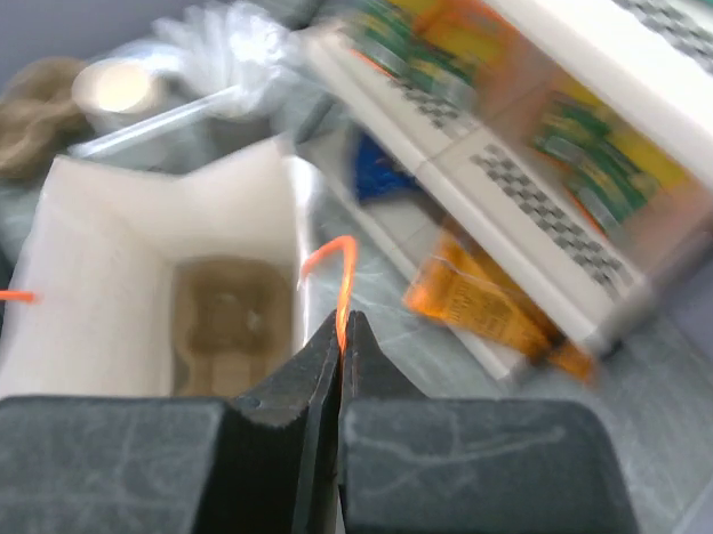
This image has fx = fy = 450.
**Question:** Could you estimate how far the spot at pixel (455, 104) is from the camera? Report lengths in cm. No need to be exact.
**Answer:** 50 centimetres

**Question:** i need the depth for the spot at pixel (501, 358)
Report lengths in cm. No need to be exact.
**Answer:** 60 centimetres

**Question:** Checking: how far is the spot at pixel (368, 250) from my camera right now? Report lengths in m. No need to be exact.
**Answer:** 0.67 metres

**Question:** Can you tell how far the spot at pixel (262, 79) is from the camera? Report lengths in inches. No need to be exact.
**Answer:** 21 inches

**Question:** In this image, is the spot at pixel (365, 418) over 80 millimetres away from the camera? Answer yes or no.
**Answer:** no

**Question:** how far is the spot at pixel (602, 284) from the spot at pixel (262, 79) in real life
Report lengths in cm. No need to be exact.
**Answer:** 44 centimetres

